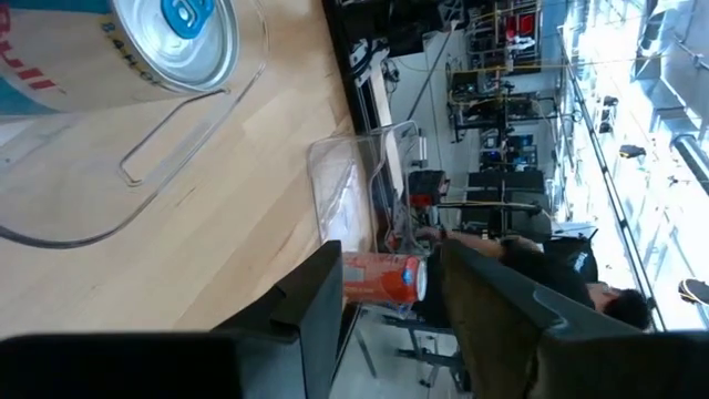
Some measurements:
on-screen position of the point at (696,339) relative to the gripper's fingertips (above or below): Below.
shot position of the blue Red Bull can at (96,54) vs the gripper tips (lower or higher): Higher.
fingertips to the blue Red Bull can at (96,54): 9 cm left, 6 cm up, 3 cm forward.
